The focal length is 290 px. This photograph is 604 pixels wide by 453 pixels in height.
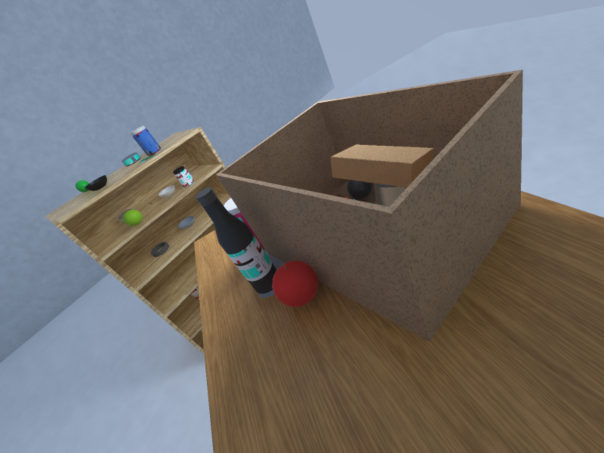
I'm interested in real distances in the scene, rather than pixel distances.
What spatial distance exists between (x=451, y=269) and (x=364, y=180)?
0.18 meters

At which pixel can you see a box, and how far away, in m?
(381,164), 0.430 m

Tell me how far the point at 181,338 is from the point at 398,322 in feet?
6.31

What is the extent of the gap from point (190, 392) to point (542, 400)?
173.0 cm

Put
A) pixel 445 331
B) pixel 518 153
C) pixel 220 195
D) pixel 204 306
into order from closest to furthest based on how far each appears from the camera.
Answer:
pixel 445 331
pixel 518 153
pixel 204 306
pixel 220 195

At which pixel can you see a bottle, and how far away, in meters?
(238,243), 0.509 meters

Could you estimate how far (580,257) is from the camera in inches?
15.19

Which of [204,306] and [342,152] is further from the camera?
[204,306]

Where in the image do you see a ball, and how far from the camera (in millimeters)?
[359,189], 654 millimeters

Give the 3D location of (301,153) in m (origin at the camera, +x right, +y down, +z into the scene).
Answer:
(-0.001, -0.168, 0.670)

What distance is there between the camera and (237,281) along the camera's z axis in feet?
2.14

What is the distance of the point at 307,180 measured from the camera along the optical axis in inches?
27.50

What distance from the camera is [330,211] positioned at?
0.34m

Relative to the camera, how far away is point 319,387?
0.40 m

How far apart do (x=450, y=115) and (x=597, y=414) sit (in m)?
0.41

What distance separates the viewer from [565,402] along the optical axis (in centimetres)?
28.6

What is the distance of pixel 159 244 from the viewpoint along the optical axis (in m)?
1.59

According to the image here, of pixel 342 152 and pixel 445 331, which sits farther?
pixel 342 152

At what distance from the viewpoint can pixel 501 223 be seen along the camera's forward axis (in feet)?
1.49

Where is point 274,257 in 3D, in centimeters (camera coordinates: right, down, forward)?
(-6.3, 7.0, 66.1)
